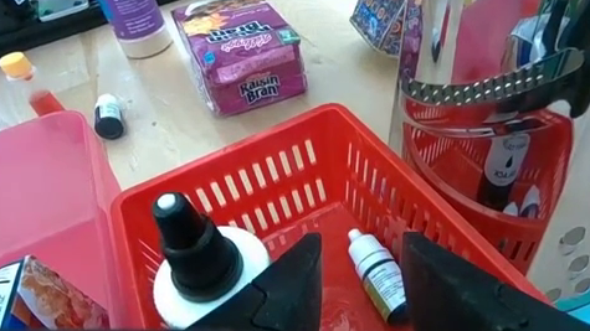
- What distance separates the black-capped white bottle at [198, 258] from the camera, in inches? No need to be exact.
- 3 in from the camera.
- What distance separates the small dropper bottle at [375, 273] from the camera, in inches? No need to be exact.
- 6 in from the camera.
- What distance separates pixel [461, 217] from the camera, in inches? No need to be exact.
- 5 in from the camera.
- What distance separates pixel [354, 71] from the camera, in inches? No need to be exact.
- 12 in from the camera.
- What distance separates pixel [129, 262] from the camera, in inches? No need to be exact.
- 6 in from the camera.
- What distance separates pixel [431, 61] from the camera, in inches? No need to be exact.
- 5 in from the camera.
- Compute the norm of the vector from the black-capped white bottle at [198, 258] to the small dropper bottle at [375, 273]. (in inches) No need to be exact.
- Roughly 4 in in a straight line.
